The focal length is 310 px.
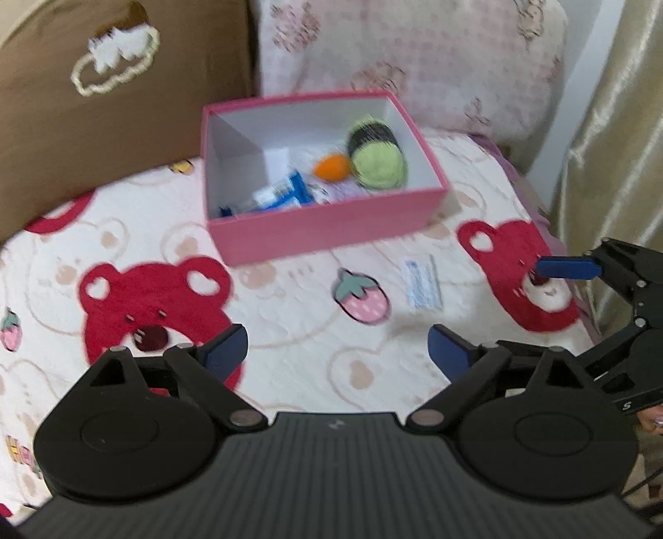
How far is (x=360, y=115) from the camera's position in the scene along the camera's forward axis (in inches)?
18.47

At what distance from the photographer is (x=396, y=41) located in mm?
402

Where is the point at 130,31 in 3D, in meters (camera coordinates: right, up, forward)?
(-0.284, 0.311, 0.269)

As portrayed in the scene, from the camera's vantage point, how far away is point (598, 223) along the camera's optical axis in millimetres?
610

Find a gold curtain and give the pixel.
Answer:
(621, 125)

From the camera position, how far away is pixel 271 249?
38.0 centimetres

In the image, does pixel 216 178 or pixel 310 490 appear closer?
pixel 310 490

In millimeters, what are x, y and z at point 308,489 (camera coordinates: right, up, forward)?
(-4, -40, 41)

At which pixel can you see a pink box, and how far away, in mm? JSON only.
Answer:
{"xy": [323, 236], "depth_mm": 387}

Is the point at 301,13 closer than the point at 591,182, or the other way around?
the point at 301,13

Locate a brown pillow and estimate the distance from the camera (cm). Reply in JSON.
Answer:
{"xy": [104, 104], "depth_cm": 31.9}

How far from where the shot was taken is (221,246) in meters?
0.343

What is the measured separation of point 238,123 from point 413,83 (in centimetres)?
30.8

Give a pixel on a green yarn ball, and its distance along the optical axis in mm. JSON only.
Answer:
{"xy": [378, 162], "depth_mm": 428}

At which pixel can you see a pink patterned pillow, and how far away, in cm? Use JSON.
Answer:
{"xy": [414, 54], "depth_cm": 42.5}

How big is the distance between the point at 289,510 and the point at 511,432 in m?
0.047

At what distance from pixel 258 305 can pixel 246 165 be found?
0.773ft

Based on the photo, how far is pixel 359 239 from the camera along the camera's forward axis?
1.378ft

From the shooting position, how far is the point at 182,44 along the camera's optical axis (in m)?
0.312

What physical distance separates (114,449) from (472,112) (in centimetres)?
66.2

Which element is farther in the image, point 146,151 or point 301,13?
point 146,151

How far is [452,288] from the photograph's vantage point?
1.362 ft
